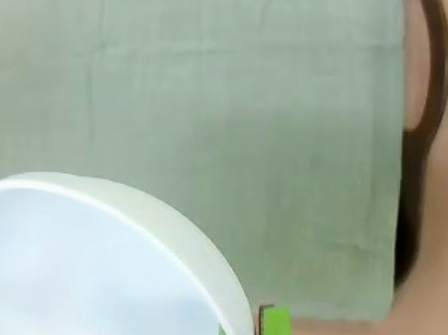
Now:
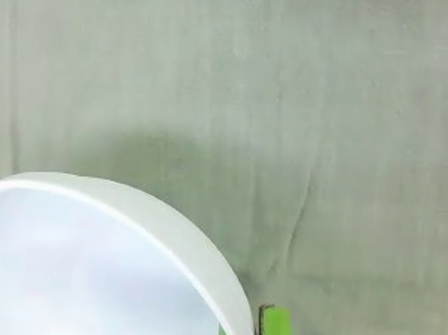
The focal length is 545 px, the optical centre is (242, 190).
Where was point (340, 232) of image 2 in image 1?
[289, 21]
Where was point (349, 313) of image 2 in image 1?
[298, 68]
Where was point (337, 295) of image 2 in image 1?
[290, 57]
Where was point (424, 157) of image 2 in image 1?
out of view
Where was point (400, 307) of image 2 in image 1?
[327, 62]
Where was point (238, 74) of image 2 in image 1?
out of view
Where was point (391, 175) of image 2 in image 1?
out of view
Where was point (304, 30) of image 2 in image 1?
out of view
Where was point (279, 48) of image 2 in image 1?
out of view
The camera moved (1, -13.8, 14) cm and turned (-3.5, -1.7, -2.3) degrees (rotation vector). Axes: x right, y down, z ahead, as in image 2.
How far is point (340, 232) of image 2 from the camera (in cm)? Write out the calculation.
In image 1: (289, 21)
Lens distortion: too large to triangulate
Depth ≈ 18.1 cm
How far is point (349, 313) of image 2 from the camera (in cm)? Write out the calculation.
In image 1: (298, 68)
Lens distortion: small
With the camera's turn undone = (298, 68) rotated by (3.5, 1.7, 2.3) degrees = (321, 35)
Shift in y = 35 - 313 = -278 px
Pixels from centre = 35 - 190 = -155 px
Depth = (focal length · move down - pixels from centre · move ahead) / shift = (545 · (-13.8) - (-155) · 14) / (-278) = (-7521 - (-2170)) / (-278) = -5351 / (-278) = 19.2 cm
